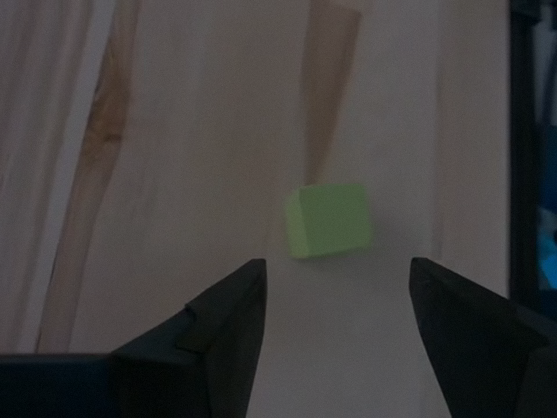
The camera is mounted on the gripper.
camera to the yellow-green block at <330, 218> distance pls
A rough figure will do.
156 millimeters or so.

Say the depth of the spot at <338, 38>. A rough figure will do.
Estimated at 209 millimeters.

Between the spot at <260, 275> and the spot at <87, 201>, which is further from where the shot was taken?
Probably the spot at <87, 201>.

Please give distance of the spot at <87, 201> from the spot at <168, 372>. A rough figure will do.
It's about 143 millimeters.

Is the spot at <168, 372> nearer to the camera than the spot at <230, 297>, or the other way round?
Going with the spot at <168, 372>.

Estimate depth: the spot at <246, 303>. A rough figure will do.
The camera is 80 millimeters from the spot at <246, 303>.

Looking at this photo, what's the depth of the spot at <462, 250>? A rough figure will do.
Maybe 202 millimeters.

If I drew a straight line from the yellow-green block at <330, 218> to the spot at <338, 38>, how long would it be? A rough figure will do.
Somewhere around 113 millimeters.

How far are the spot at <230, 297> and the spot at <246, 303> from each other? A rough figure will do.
Around 4 millimeters, point to point.

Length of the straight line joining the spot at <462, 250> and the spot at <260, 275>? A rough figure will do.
Best guess: 152 millimeters.

